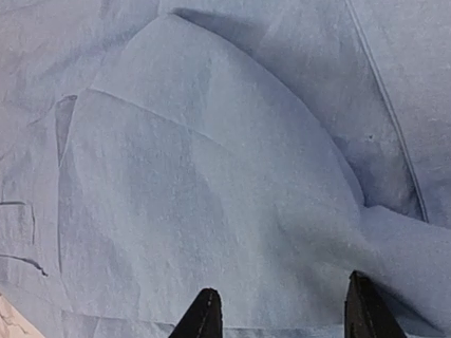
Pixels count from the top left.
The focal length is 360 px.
Give the horizontal offset in the image from the fingertips to the blue cloth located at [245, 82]. A rough figure will do.
1 cm left
How far must you still advance to be level with the blue cloth? A rough figure will do.
8 cm
